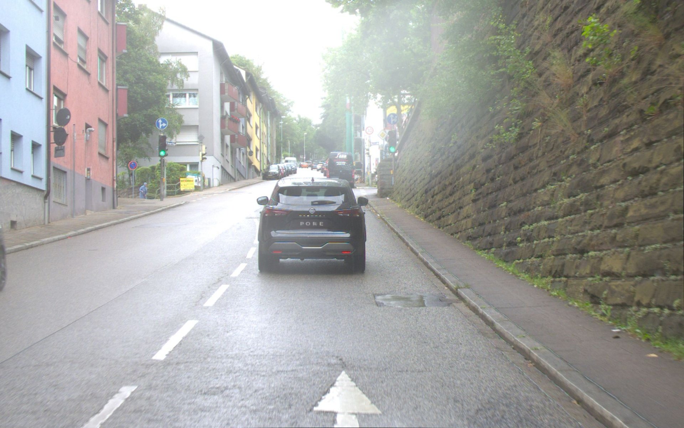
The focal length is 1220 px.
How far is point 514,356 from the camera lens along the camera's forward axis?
37.1 feet

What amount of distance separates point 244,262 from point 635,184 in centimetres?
1056

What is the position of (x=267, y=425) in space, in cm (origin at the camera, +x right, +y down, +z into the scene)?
(-48, 140, 800)

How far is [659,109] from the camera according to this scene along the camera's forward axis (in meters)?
12.4

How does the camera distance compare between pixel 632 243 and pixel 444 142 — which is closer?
pixel 632 243

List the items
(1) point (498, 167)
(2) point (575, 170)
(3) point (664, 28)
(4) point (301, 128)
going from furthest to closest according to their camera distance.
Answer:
(1) point (498, 167) > (4) point (301, 128) > (2) point (575, 170) > (3) point (664, 28)

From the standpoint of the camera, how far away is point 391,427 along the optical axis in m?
7.96

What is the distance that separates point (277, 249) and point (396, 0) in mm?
26341

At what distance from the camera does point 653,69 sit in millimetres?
13434

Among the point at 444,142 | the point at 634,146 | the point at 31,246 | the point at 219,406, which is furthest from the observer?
the point at 444,142

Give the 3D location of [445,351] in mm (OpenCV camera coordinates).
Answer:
(1004, 1336, 11597)

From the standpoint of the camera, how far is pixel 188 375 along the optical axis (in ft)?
32.6

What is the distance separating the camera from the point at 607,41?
14387 mm

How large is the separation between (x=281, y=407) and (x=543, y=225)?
10277 mm

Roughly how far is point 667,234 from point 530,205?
27.6 ft

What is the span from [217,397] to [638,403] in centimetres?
306

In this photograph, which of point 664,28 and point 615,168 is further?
point 615,168

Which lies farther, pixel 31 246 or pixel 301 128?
pixel 31 246

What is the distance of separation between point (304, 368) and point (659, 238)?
3.84 metres

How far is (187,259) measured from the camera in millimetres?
23293

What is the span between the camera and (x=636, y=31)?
14201 millimetres

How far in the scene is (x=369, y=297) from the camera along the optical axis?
16573mm

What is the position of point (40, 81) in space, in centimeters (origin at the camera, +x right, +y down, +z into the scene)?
(-923, -391, 3763)
